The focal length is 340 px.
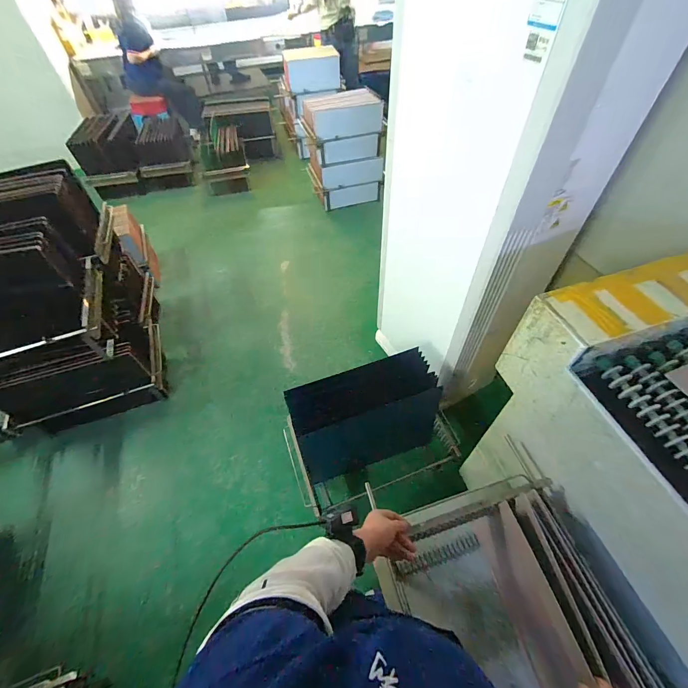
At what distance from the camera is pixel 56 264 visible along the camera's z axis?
1.287 metres

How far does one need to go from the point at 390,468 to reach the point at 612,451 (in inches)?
36.39

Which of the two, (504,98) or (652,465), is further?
(504,98)

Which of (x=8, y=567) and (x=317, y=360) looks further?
(x=317, y=360)

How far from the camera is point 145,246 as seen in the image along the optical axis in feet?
7.127

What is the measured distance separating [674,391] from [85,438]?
2.090m

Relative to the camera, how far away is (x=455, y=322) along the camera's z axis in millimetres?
1272

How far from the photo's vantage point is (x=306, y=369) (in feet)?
6.878

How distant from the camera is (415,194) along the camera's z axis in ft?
3.800

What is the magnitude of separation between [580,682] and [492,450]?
1.802 ft

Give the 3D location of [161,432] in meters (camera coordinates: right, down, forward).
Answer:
(-0.883, 0.429, 1.649)

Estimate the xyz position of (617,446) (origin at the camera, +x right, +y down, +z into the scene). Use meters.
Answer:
(0.482, 0.182, 0.600)

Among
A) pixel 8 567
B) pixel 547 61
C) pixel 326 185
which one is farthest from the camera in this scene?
pixel 326 185

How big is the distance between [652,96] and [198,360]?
2099mm

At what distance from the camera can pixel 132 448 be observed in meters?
1.605

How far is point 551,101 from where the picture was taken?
663 millimetres

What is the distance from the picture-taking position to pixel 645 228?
42.55 inches

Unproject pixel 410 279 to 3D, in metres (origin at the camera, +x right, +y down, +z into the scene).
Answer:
(0.276, -0.270, 1.423)

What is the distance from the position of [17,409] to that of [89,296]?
0.664 metres

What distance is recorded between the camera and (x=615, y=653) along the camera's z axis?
0.547m

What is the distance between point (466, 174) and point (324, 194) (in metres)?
2.009

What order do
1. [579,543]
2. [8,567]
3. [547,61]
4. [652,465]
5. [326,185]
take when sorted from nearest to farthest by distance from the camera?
[652,465], [547,61], [579,543], [8,567], [326,185]

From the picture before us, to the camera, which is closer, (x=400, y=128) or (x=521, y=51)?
(x=521, y=51)
